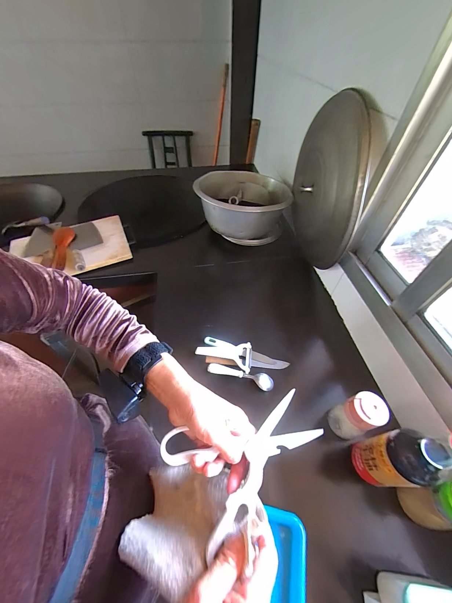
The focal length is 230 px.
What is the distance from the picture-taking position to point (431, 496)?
343mm

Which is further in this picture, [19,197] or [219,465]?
[19,197]

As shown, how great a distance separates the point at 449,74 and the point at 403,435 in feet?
1.802

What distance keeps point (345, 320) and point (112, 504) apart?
62.5cm

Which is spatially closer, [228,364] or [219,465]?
[219,465]

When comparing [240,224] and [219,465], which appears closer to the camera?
[219,465]

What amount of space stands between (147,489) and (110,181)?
1.243 metres

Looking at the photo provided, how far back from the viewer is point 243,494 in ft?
0.823

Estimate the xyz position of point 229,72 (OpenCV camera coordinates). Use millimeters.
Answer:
(24, -1744, 1756)

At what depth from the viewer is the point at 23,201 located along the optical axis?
1.059 meters

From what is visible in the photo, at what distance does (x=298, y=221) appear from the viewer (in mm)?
857

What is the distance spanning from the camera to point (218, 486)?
0.932 ft

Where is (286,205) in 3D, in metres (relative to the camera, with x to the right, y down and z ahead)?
(0.199, -0.318, 0.760)

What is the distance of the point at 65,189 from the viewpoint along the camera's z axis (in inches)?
42.74

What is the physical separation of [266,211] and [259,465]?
67.5 cm

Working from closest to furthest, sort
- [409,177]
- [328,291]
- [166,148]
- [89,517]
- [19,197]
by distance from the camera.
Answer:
[89,517]
[409,177]
[328,291]
[19,197]
[166,148]

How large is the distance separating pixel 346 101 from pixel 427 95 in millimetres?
275

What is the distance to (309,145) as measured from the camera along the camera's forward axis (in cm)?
78.1

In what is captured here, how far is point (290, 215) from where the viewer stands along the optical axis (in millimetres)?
877

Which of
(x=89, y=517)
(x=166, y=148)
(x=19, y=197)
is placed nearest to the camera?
(x=89, y=517)

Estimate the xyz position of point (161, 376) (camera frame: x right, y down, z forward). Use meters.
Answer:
(-0.081, 0.094, 0.289)

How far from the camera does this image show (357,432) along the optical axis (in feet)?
1.417

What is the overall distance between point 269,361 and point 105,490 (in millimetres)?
392
